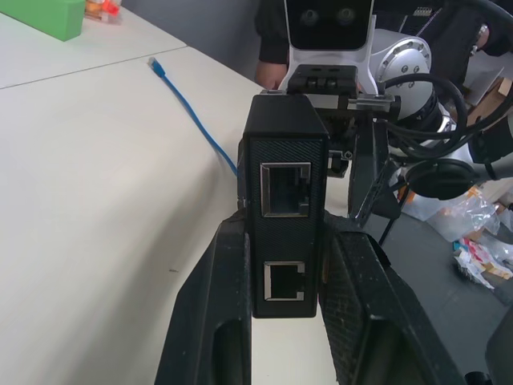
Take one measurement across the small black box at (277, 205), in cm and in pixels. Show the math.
Real size ≈ 2.0 cm
Endpoints: (246, 205), (323, 205)
Size in pixels = 323 − 246 = 77 px
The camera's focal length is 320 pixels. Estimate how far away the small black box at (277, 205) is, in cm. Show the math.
Depth = focal length × real size ÷ size in pixels = 320 × 2.0 ÷ 77 = 8.3 cm
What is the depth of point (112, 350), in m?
0.170
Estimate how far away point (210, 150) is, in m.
0.365
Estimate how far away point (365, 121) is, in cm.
16.3
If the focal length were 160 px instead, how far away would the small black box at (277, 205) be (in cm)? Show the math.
Depth = focal length × real size ÷ size in pixels = 160 × 2.0 ÷ 77 = 4.2 cm
